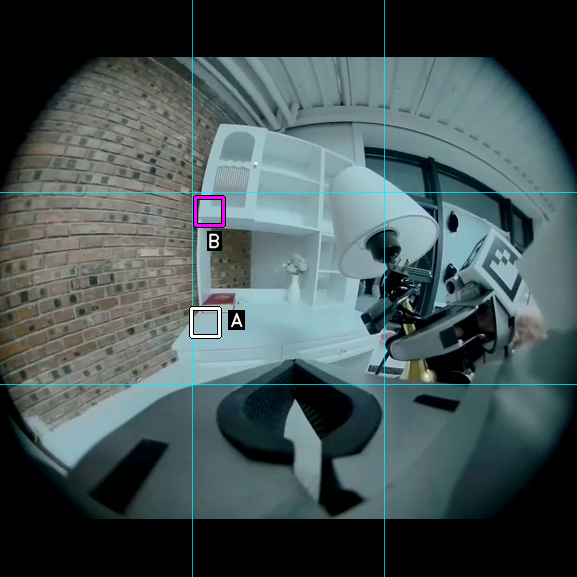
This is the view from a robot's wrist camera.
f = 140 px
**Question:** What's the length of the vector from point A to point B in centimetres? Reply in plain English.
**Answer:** approx 55.6cm

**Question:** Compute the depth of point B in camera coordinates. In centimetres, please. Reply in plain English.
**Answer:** Its depth is about 58.0cm.

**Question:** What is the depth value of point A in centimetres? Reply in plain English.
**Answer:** 56.1cm or so.

